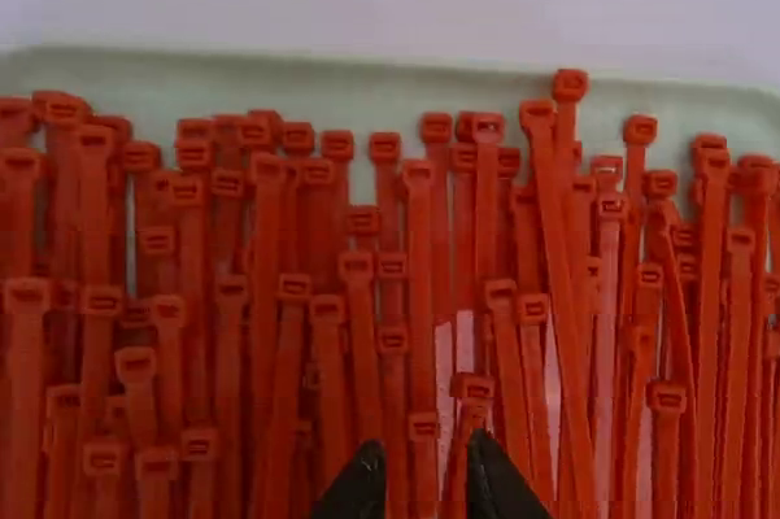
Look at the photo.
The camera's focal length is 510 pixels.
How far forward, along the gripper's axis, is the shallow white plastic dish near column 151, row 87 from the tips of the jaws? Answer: ~82 millimetres.
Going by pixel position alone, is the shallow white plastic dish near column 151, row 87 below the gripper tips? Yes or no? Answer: No.
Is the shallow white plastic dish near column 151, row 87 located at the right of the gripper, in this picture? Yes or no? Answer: No.
